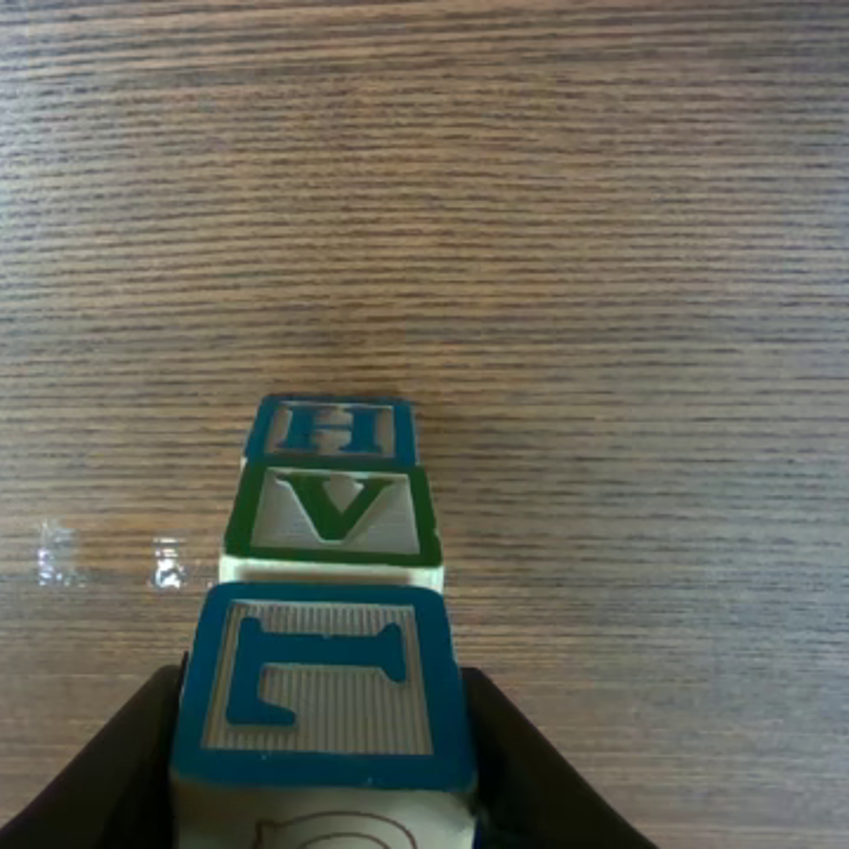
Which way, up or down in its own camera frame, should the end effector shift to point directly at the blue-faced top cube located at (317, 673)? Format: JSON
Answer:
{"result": "up"}
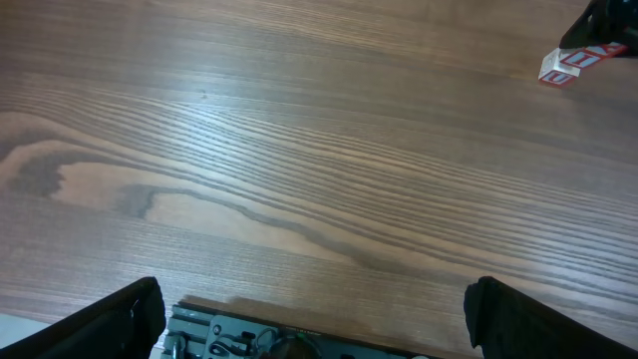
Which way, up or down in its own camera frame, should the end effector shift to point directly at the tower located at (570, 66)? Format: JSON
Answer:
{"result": "up"}
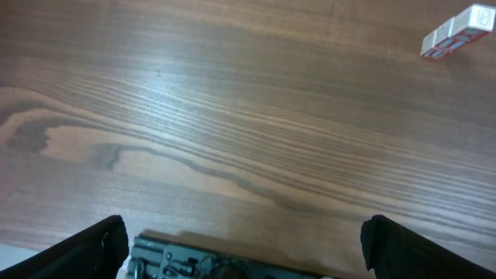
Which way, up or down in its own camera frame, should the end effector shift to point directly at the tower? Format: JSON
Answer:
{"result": "up"}
